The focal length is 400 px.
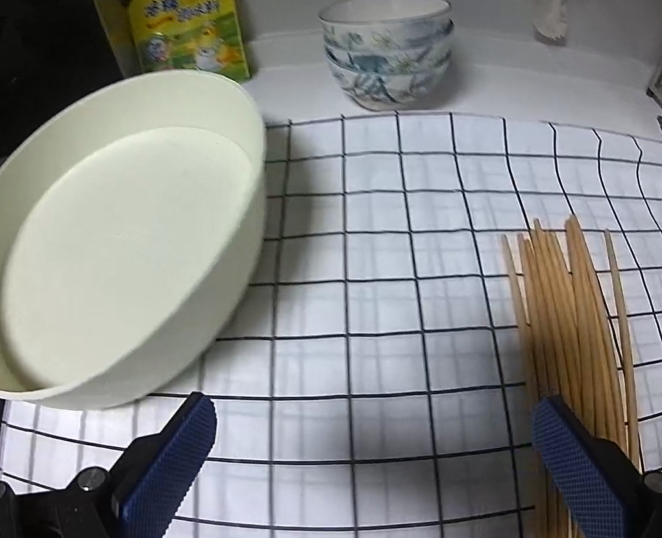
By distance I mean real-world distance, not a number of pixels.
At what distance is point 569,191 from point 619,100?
0.769 feet

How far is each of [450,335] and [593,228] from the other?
0.162m

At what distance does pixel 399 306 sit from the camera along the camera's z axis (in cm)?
25.3

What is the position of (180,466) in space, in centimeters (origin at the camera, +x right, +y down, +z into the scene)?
(-3.9, 4.8, 8.5)

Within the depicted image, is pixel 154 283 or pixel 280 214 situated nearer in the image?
pixel 154 283

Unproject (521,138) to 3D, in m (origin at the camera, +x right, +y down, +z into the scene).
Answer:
(0.163, -0.117, 0.306)

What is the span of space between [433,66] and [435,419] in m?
0.278

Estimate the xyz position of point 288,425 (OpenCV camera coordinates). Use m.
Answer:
(-0.026, 0.091, 0.219)

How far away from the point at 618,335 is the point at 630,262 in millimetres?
71

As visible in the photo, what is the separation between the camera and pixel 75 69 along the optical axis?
331 mm

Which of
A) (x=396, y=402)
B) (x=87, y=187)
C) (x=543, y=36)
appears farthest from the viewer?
(x=543, y=36)

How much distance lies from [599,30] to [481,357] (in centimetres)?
44.3

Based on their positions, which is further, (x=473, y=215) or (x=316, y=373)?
(x=473, y=215)

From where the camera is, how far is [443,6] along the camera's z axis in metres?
0.289

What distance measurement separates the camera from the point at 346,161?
320mm

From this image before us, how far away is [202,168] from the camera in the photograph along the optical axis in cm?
30.5

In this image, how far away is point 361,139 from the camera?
0.325 metres

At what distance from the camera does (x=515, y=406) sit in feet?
0.690

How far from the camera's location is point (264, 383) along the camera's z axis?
0.234 m

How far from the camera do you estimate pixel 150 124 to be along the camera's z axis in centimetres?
34.0

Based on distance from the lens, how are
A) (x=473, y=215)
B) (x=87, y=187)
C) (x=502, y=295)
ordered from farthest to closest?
(x=87, y=187), (x=473, y=215), (x=502, y=295)

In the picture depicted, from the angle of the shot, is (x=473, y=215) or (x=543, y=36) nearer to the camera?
(x=473, y=215)

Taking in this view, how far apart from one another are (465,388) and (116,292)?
0.788 ft
